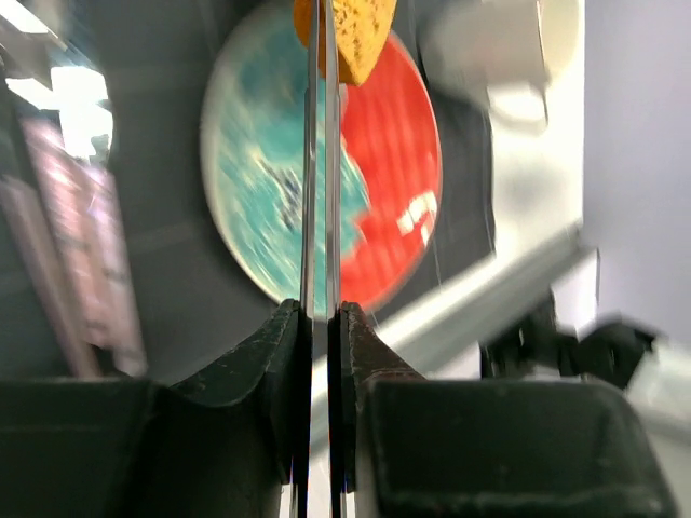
Guess how far pixel [55, 58] is from the lens. Answer in centimetres. Round it.
Answer:
The camera is separated from pixel [55, 58] by 20 cm.
Say how far pixel [147, 160] is from pixel [672, 339]. Answer in centimetres. Round it.
Answer:
The estimated distance from pixel [672, 339] to pixel [147, 160] is 86 cm.
Can you tell how far pixel [222, 46] is from the camera? Answer in centimetres. Round it.
Answer:
The image puts pixel [222, 46] at a depth of 26 cm.
Which sits further from the lens, pixel [147, 160] or pixel [672, 339]?
Answer:
Of the pair pixel [672, 339] and pixel [147, 160], the one farther out is pixel [672, 339].
Range to pixel [45, 90]? Answer in centimetres. Round it.
Answer:
The distance between the lens and pixel [45, 90] is 20 cm.
